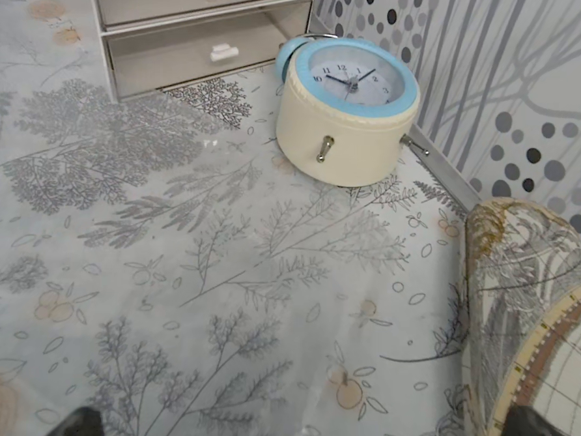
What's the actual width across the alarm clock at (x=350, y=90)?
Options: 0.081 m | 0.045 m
0.081 m
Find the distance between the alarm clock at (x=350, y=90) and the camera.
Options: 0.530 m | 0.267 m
0.267 m
